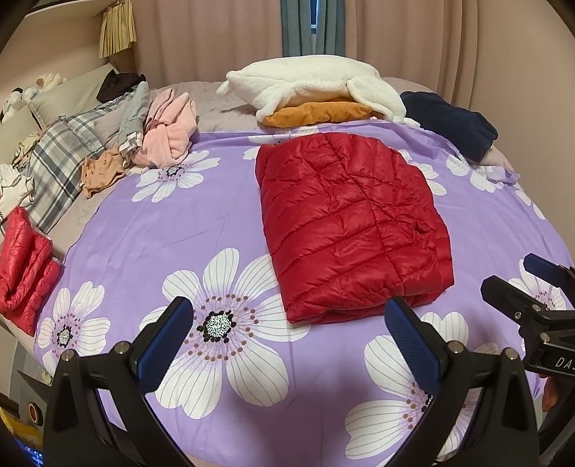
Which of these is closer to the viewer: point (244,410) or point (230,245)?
Point (244,410)

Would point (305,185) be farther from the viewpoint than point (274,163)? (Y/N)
N

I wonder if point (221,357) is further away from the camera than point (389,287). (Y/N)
Y

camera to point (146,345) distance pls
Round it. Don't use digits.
Seven centimetres

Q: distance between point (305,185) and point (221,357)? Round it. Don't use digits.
Twenty-four centimetres

